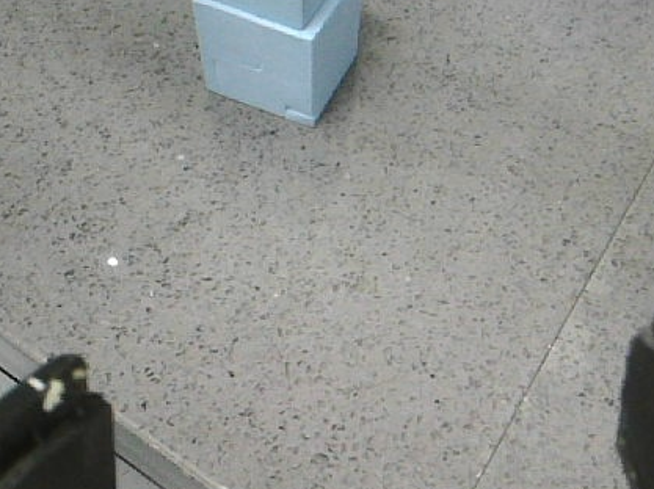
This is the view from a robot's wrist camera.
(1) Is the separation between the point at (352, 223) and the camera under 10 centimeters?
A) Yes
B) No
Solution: B
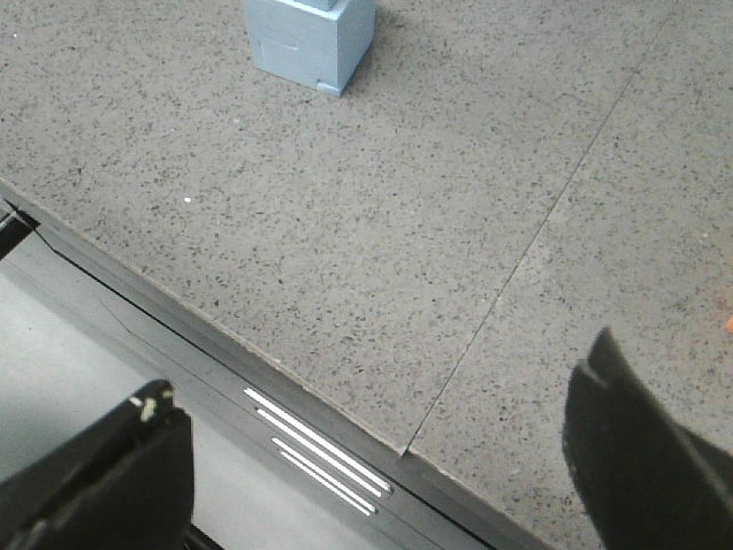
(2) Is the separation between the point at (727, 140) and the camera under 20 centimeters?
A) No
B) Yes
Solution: A
